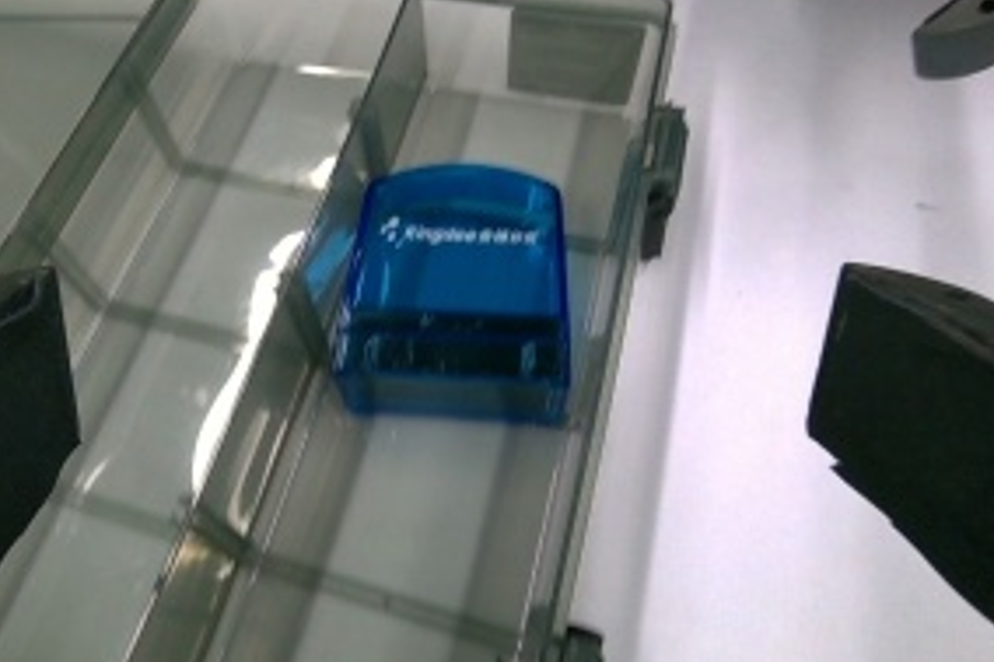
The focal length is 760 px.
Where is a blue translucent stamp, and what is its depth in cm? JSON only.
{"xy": [453, 316], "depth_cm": 16.5}
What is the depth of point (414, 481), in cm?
17.2
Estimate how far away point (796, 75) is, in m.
0.219
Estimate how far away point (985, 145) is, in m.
0.200
